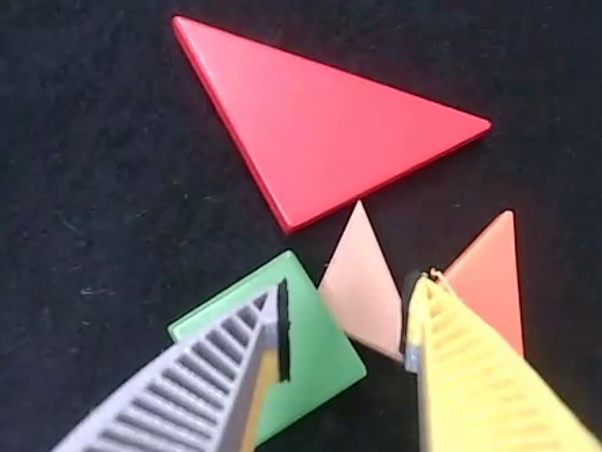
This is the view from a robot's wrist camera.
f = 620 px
What's the z-distance of the spot at pixel (34,181) from the camera?
A) 32 cm
B) 16 cm
B
Distance from camera: which is greater, the spot at pixel (542,451) or the spot at pixel (398,262)?
A) the spot at pixel (398,262)
B) the spot at pixel (542,451)
A
How far away from the viewer does the spot at pixel (591,139) sit?
A) 26 cm
B) 37 cm
C) 13 cm
D) 18 cm
D
Who is nearer to the camera, the spot at pixel (155,426) or the spot at pixel (60,65)?
A) the spot at pixel (60,65)
B) the spot at pixel (155,426)
B
I want to know how far the spot at pixel (522,380) is from the camera.
A) 5 cm
B) 10 cm
B
